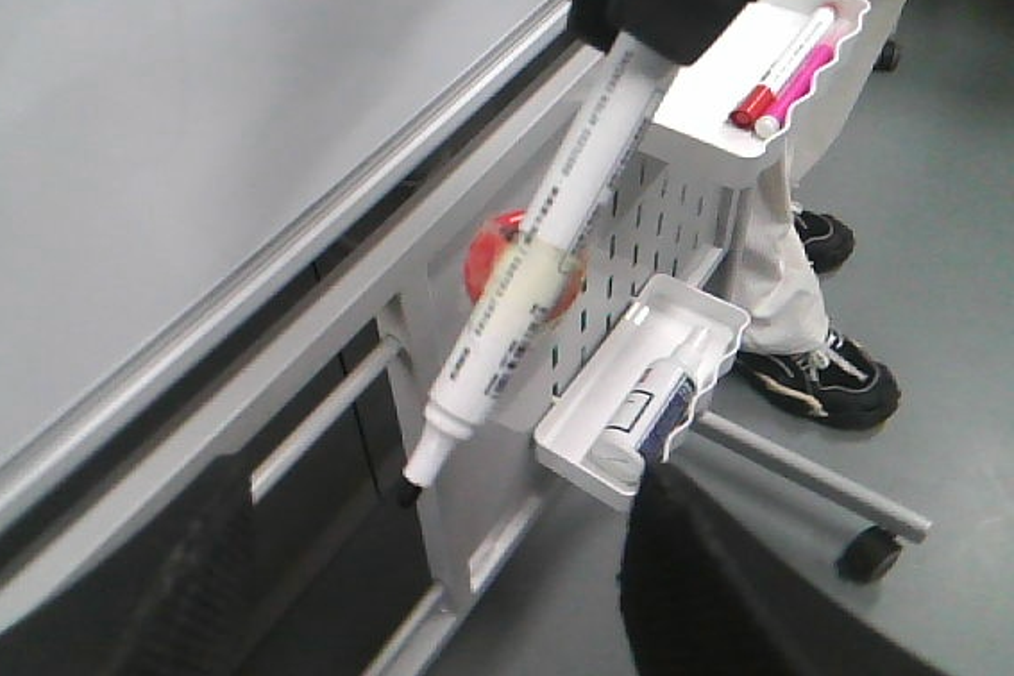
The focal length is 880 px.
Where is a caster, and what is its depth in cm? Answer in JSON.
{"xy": [873, 551], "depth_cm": 102.6}
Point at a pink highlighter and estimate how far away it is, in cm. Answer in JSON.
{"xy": [821, 56], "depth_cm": 58.6}
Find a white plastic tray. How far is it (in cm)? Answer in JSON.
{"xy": [682, 306], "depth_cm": 72.2}
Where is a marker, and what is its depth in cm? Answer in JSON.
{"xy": [777, 74], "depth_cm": 57.7}
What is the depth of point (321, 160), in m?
0.308
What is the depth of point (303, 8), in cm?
27.3
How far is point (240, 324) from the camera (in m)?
0.303
